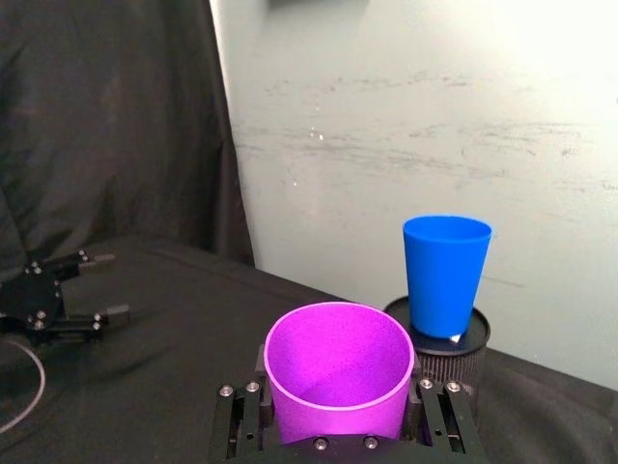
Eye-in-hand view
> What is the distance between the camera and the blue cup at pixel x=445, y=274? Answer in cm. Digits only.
26
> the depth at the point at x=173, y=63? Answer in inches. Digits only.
33
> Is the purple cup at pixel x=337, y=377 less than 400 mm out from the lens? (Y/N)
Y.
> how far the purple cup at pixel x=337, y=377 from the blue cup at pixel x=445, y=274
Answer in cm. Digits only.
13
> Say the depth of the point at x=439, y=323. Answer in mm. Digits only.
282
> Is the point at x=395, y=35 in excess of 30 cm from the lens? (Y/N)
Y.
